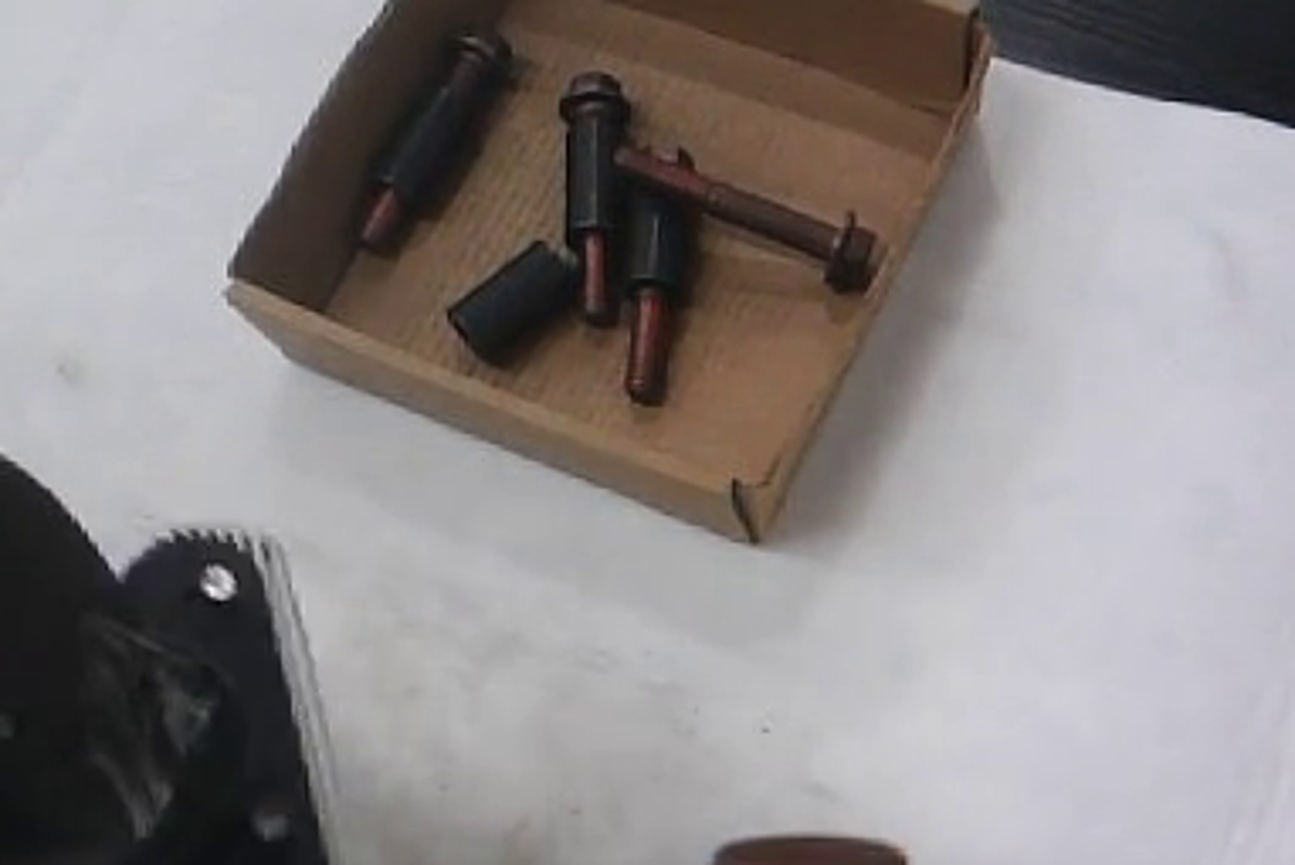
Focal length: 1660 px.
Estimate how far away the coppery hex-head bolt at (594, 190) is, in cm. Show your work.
Actual size: about 7.4 cm
Edges: (594, 72), (594, 323)
Apparent size = 323 - 72 = 251 px
Depth = focal length * actual size / apparent size = 1660 * 7.4 / 251 = 48.9 cm
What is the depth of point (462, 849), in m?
0.426
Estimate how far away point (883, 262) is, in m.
0.433
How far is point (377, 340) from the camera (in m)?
0.432
